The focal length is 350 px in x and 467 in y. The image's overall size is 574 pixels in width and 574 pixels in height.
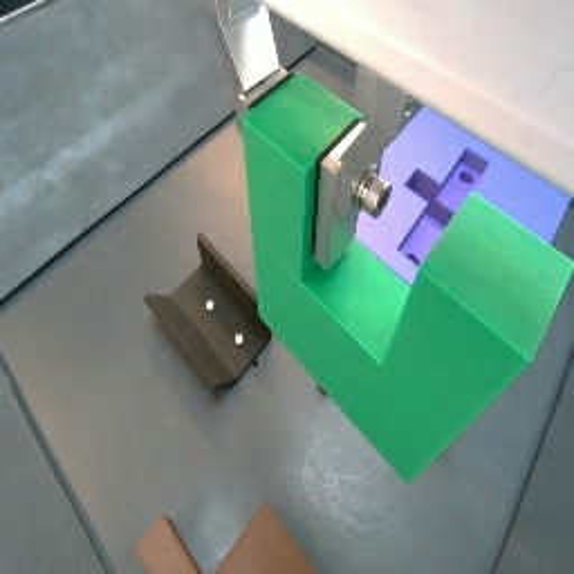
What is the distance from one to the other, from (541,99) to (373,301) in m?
0.093

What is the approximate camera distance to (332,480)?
350mm

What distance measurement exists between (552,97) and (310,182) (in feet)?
0.228

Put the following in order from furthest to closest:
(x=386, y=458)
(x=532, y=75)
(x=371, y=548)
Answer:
(x=371, y=548)
(x=386, y=458)
(x=532, y=75)

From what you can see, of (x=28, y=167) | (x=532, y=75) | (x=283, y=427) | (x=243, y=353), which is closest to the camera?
(x=532, y=75)

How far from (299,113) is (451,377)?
82mm

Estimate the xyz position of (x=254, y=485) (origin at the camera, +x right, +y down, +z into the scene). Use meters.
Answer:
(-0.026, 0.148, 0.347)

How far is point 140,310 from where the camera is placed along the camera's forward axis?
431 mm

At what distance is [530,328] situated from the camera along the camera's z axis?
85 mm

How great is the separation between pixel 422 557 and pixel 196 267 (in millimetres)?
347

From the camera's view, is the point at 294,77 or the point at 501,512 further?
the point at 501,512

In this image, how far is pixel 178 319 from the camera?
1.312ft

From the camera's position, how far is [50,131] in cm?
45.0

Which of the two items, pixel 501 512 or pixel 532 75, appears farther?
pixel 501 512

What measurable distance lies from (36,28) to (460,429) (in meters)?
0.564

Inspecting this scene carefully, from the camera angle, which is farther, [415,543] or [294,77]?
[415,543]

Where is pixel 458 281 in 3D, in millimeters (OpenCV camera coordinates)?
(47, -1, 91)

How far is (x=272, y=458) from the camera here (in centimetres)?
35.8

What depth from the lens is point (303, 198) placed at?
0.382 feet

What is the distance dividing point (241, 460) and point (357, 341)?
26.1 cm

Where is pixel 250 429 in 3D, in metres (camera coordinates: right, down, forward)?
(-0.032, 0.114, 0.371)

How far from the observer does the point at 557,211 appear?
42.9 centimetres

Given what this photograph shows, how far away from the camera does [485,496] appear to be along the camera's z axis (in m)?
0.343
